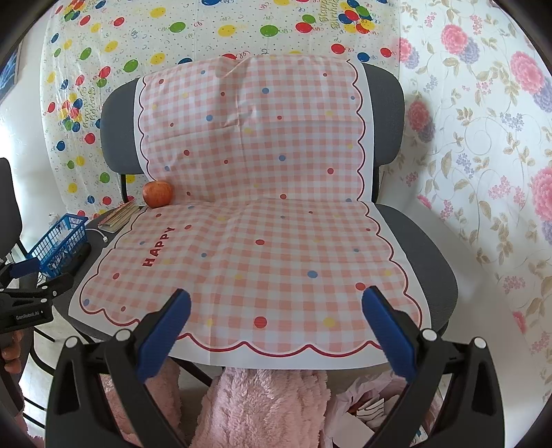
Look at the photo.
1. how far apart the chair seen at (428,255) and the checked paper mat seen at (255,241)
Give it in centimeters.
31.6 cm
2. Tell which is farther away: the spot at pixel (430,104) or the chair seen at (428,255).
the spot at pixel (430,104)
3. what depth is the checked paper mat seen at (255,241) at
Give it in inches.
13.9 in
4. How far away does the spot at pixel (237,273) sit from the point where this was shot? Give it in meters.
0.296 m
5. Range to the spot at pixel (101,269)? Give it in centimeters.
29.6 cm
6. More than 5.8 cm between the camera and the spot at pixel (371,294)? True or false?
true
